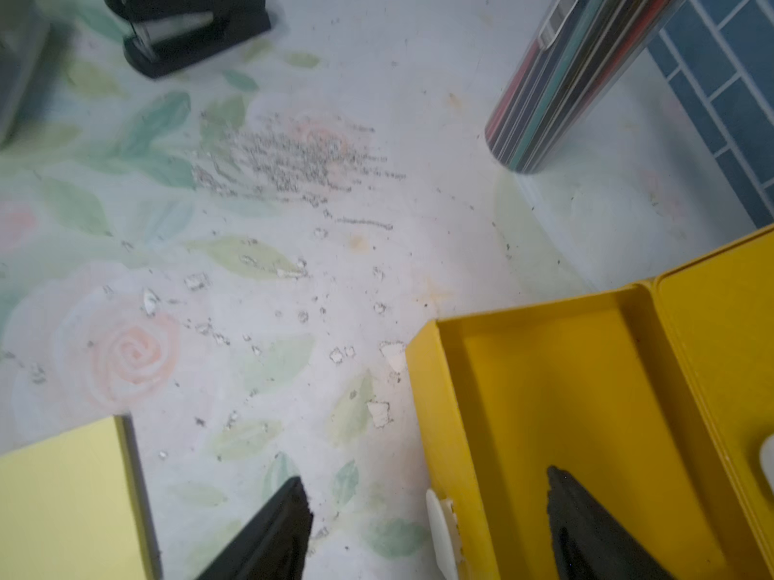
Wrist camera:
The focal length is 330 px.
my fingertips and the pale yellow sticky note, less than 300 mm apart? Yes.
